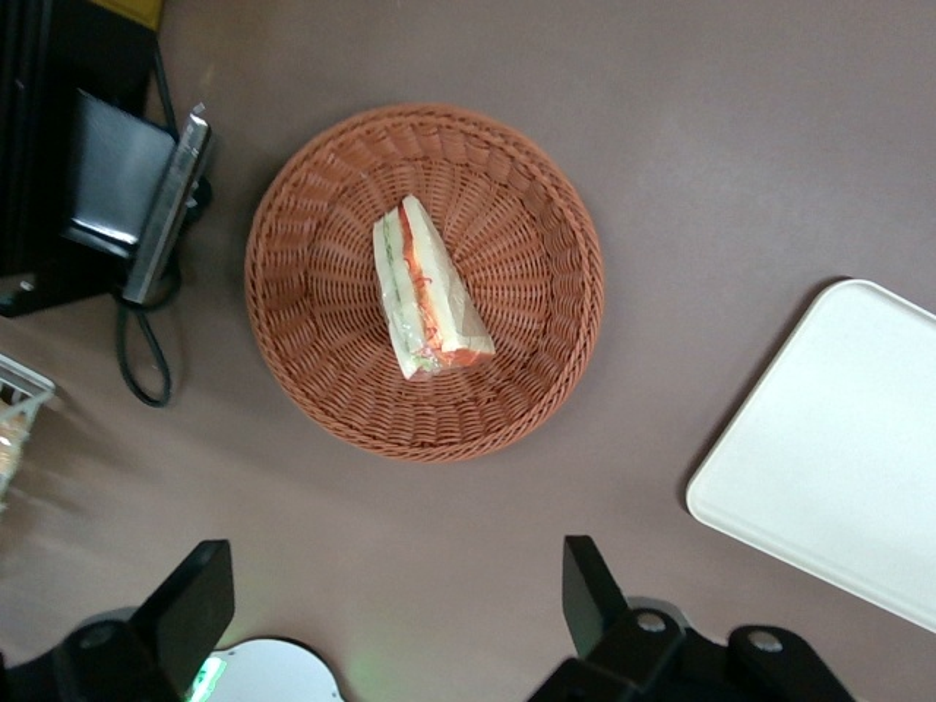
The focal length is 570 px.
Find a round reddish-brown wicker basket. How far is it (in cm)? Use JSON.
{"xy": [541, 221], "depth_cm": 47.3}
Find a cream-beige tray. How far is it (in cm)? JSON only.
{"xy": [843, 438], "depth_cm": 53.0}
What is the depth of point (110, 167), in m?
0.442
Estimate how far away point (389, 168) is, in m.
0.474
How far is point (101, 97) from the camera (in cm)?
43.1
